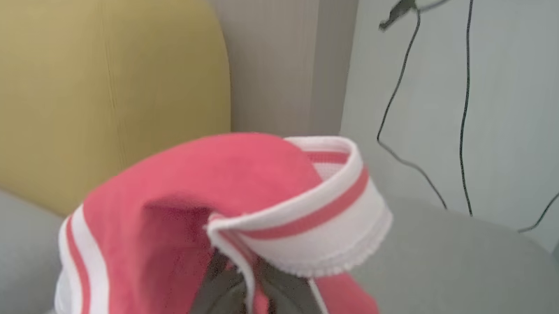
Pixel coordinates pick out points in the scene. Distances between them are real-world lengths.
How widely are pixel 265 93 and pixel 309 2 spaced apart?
0.177 m

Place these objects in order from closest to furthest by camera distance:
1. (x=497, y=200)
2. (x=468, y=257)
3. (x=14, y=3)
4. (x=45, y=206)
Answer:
(x=468, y=257) → (x=14, y=3) → (x=45, y=206) → (x=497, y=200)

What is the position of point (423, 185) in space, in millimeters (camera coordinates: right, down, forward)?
(344, 71, 841)

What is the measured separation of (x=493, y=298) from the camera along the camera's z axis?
0.370 meters

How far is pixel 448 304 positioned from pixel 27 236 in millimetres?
551

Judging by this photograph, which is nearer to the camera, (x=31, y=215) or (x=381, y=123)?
(x=31, y=215)

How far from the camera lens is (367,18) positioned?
77.8cm

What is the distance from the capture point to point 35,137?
516mm

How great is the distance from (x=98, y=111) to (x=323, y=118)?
1.488 ft

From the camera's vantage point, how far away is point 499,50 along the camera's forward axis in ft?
2.242

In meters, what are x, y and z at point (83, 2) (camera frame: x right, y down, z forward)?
(-0.255, -0.203, 0.446)

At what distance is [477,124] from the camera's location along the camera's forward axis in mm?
749

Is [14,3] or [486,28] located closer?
[14,3]

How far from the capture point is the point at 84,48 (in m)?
0.437

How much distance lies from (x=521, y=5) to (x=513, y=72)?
0.113 m

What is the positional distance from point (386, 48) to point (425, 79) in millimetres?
106

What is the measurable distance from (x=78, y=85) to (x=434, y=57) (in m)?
0.666

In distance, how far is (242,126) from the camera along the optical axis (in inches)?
28.76

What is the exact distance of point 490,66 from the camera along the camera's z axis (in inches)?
27.58

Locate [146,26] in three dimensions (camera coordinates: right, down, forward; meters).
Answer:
(-0.182, -0.178, 0.474)

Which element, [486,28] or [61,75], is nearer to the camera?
[61,75]

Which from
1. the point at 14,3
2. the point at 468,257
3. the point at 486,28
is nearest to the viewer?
the point at 468,257

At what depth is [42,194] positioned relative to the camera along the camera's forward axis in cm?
55.8
